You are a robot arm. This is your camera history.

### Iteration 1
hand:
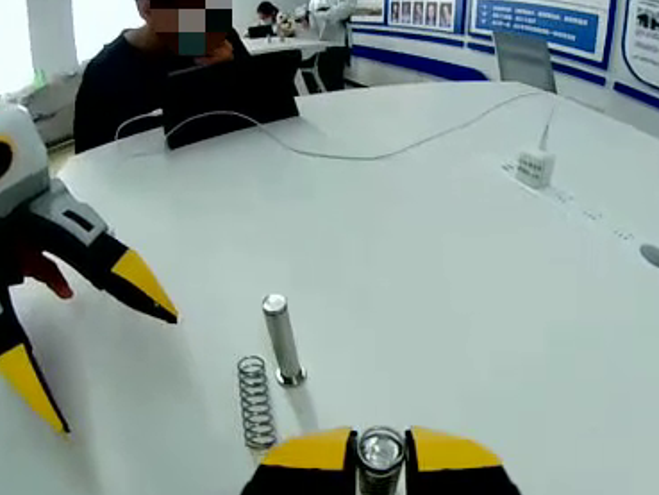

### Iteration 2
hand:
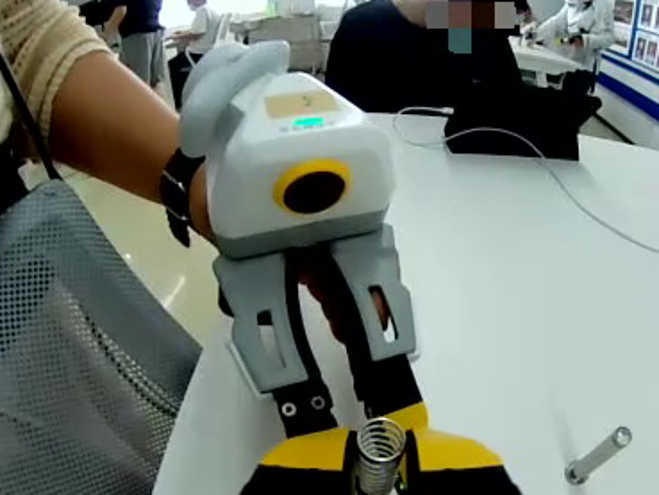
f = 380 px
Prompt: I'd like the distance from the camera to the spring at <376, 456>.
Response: The spring at <376, 456> sits 0.114 meters from the camera.

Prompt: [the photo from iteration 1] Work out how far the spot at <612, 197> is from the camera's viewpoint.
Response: The camera sees the spot at <612, 197> at a depth of 0.359 meters.

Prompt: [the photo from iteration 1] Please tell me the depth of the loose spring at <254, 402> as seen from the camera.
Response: The loose spring at <254, 402> lies at roughly 0.186 meters from the camera.

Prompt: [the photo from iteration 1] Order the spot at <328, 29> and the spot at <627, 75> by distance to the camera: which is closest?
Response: Depth-wise, of the spot at <328, 29> and the spot at <627, 75>, the nearer is the spot at <627, 75>.

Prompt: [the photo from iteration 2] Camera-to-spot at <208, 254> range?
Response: The spot at <208, 254> lies at roughly 1.640 meters from the camera.

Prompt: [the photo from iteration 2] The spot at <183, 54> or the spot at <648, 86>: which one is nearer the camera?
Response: Looking at the spot at <183, 54> and the spot at <648, 86>, what sits nearer the lens is the spot at <648, 86>.

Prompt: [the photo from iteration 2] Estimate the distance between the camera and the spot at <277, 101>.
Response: Looking through the camera, the spot at <277, 101> is about 0.128 meters away.

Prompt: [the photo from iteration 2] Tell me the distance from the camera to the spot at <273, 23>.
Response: Seen from the camera, the spot at <273, 23> lies at a depth of 3.979 meters.

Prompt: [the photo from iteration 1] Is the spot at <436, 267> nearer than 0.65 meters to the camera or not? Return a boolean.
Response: True

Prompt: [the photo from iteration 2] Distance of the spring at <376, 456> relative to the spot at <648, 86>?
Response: The vector from the spot at <648, 86> to the spring at <376, 456> has a length of 3.666 meters.

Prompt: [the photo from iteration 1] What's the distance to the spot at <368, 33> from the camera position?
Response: In camera coordinates, the spot at <368, 33> has a depth of 3.633 meters.

